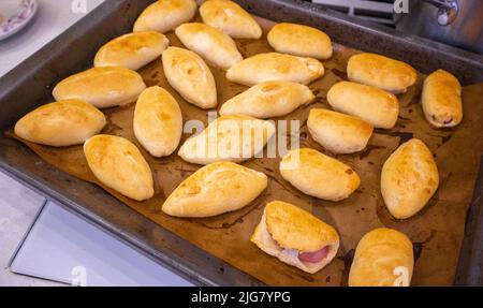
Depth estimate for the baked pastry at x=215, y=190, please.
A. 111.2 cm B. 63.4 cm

B

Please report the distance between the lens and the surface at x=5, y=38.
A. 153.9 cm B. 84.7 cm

B

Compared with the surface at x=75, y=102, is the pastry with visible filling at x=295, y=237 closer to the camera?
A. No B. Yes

B

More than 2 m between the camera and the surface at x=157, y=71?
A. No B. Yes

A

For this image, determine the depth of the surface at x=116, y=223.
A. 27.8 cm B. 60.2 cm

B

